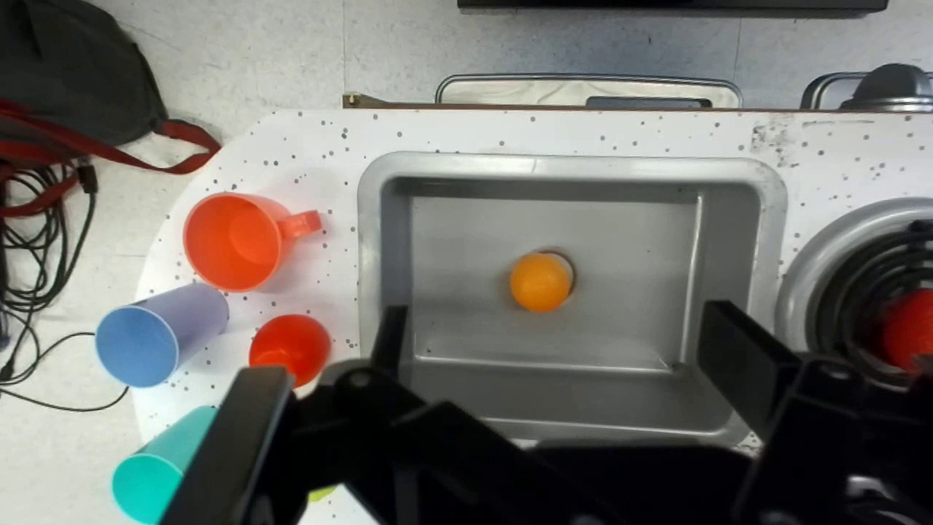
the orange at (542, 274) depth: 36.2 cm.
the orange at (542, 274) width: 4.2 cm.
